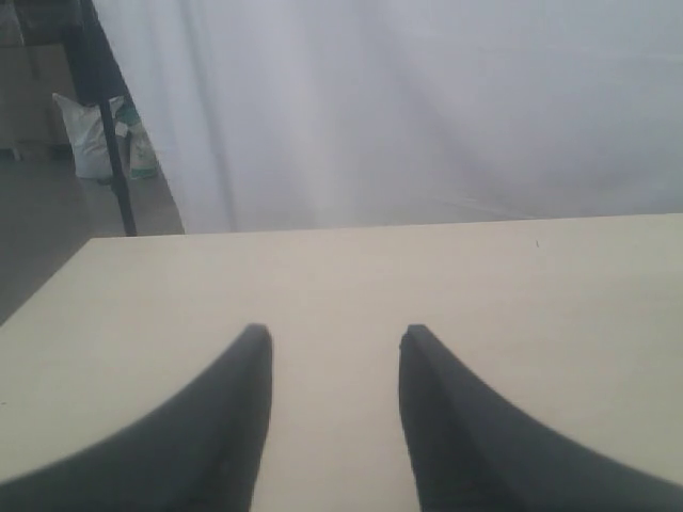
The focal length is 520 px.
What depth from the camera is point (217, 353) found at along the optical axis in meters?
0.465

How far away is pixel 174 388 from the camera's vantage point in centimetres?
42.5

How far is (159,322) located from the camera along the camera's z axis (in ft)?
1.679

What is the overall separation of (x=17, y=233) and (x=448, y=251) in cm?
208.4

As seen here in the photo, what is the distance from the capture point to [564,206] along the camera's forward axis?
77.6cm

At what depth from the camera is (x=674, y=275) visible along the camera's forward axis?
561 millimetres

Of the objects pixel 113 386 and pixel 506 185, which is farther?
pixel 506 185

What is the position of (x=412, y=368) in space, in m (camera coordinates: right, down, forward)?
(0.014, 0.027, 0.104)

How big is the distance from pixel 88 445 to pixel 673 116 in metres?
0.778

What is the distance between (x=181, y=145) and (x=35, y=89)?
7.419 feet

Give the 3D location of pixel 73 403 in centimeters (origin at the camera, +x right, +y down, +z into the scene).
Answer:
(-20.7, 13.3, 41.3)

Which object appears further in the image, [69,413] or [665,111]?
[665,111]

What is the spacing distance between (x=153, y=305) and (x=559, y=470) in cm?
52.8

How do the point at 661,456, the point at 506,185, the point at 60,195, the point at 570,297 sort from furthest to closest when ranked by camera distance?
the point at 60,195 > the point at 506,185 > the point at 570,297 > the point at 661,456

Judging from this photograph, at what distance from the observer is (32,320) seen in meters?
0.523

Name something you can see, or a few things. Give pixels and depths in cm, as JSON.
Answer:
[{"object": "white curtain", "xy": [427, 107], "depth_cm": 68.7}]

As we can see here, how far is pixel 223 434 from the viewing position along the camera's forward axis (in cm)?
7.3

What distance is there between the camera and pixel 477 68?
0.671 meters
